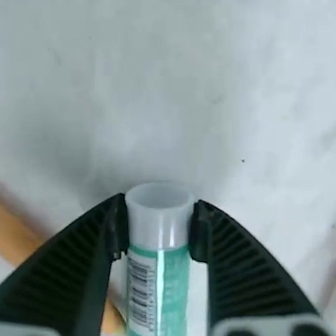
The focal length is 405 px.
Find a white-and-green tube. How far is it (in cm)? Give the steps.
Pixel: (156, 275)
Edge pixels: (126, 274), (188, 274)
Apparent size = 188 − 126 = 62 px
Real size ≈ 2.0 cm
Distance = focal length × real size ÷ apparent size = 405 × 2.0 ÷ 62 = 13.1 cm
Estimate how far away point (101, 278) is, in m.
0.105
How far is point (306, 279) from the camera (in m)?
0.167
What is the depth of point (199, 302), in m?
0.169
